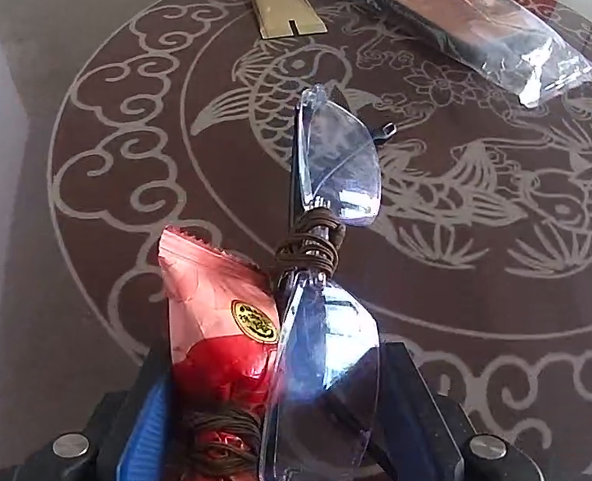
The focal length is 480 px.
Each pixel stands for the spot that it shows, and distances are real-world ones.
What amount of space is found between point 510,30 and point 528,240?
0.423ft

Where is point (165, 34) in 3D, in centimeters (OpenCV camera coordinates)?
(-6.5, -10.4, 22.0)

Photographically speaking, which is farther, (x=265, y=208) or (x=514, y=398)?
(x=265, y=208)

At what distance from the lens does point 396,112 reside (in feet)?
0.629

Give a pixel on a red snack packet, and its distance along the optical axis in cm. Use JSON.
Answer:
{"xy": [220, 379], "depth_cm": 9.6}

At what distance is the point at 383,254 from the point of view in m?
0.151

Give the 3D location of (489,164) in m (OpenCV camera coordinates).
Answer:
(0.077, -0.030, 0.178)

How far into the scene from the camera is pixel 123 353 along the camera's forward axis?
0.127m

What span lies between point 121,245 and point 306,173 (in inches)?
2.58

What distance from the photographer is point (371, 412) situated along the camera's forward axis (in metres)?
0.098

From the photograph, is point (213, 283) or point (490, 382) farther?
point (490, 382)

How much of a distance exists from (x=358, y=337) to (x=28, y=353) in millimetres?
96

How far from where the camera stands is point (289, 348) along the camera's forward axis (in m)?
0.101

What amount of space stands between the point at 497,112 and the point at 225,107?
120mm

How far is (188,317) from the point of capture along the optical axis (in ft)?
0.331

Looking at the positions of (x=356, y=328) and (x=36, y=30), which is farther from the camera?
(x=36, y=30)

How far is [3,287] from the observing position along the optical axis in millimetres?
136

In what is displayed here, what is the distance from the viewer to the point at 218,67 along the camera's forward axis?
8.02 inches
